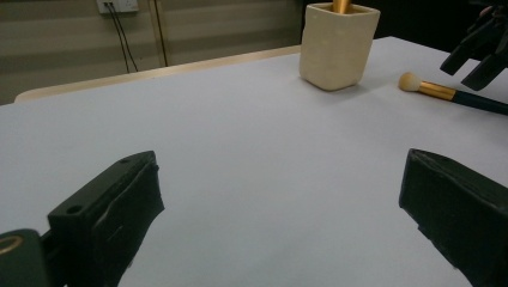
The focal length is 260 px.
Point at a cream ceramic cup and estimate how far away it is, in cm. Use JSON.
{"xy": [337, 37], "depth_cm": 34.0}
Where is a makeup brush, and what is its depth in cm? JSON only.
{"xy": [411, 84], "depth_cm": 39.4}
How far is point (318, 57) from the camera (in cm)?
37.4
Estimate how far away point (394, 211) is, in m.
0.215
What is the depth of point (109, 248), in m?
0.065
